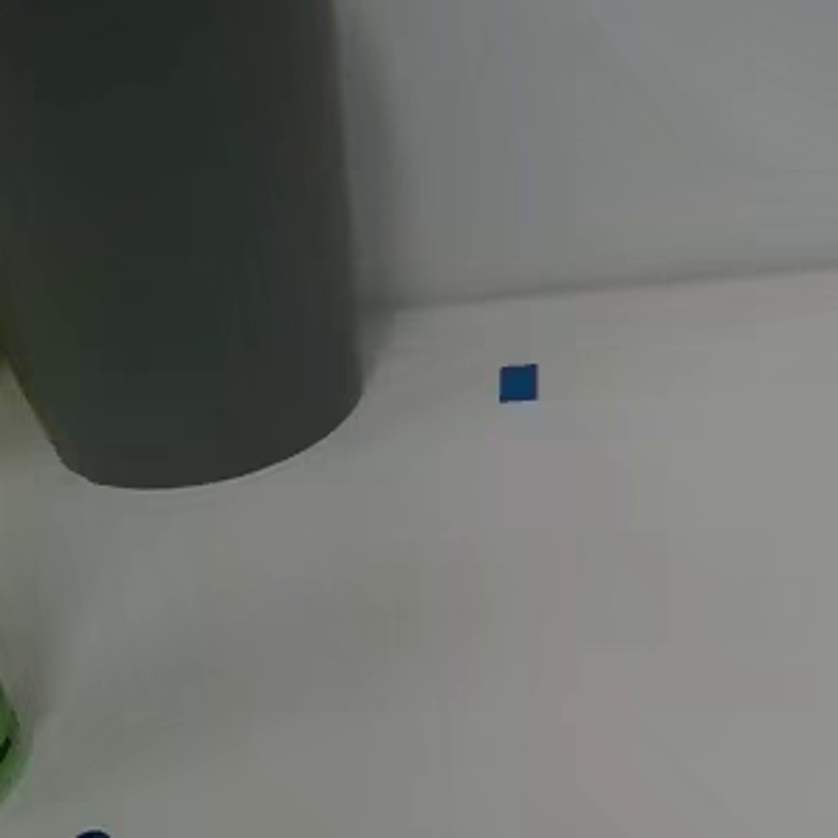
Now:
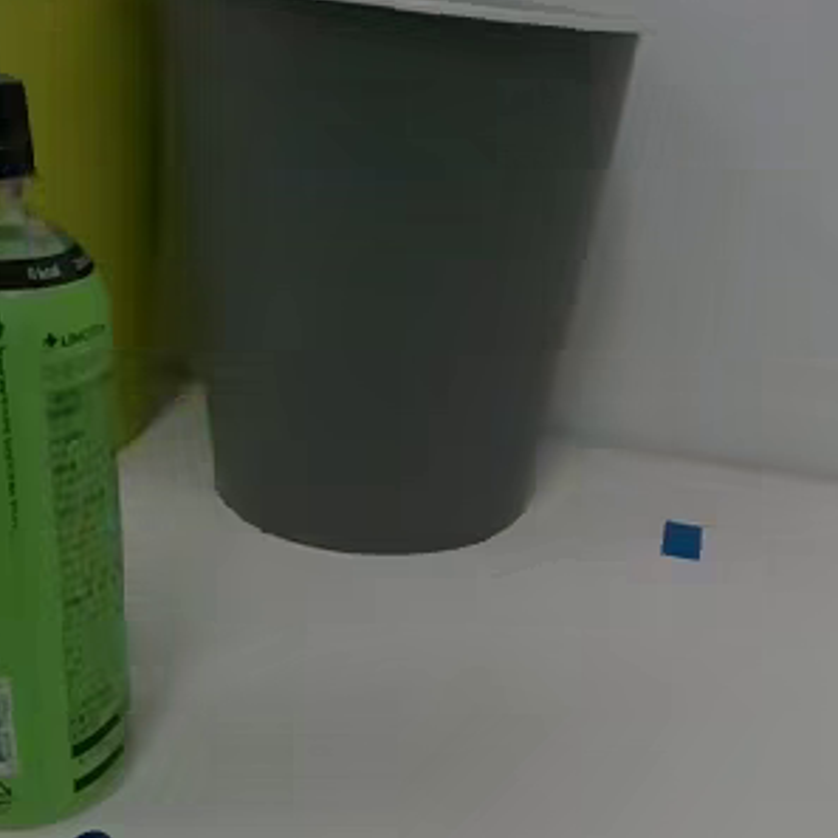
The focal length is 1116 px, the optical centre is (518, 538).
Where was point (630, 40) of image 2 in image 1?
out of view
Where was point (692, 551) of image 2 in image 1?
[530, 393]
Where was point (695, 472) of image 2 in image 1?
[524, 309]
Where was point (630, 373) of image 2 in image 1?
[435, 228]
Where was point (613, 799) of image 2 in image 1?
[483, 657]
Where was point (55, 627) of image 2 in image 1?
out of view
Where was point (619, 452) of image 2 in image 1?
[447, 308]
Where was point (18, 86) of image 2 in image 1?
out of view
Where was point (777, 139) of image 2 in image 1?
out of view
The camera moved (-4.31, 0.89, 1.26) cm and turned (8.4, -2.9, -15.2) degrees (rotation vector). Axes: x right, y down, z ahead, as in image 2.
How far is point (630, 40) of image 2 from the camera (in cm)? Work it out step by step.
In image 1: out of view, so can't triangulate
Estimated depth: about 44.4 cm
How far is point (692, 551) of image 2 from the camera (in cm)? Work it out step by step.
In image 1: (530, 393)
Lens distortion: small
Corrected for the turn = (530, 393) rotated by (-8.4, 2.9, 15.2) degrees = (602, 571)
Parallax in x = 602 - 692 = -90 px
Pixels from centre = 602 - 518 = 84 px
Depth = (focal length * move right - pixels from centre * move ahead) / parallax = (1116 * (-4.31) - 84 * 1.26) / (-90) = (-4809.96 - 105.84) / (-90) = -4915.8 / (-90) = 54.6 cm
